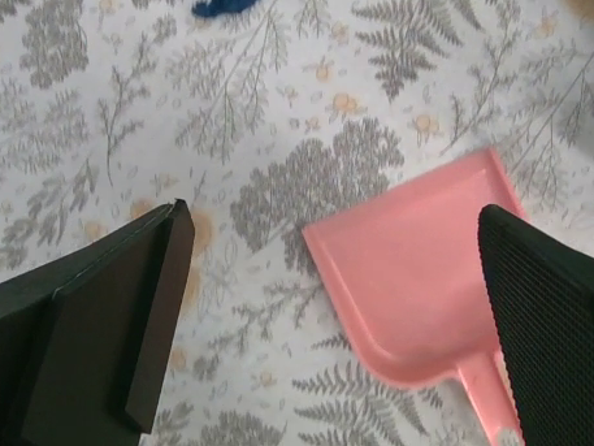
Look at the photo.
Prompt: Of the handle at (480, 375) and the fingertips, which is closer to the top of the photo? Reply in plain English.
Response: The fingertips are nearer the top of the photo than the handle at (480, 375).

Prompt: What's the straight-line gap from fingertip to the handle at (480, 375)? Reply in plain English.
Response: 26.7 centimeters away.

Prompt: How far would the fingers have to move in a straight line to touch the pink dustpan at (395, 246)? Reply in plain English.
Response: That's about 25.3 centimeters.

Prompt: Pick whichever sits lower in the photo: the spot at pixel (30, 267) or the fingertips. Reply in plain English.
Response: In the photo, the spot at pixel (30, 267) appears lower than the fingertips.

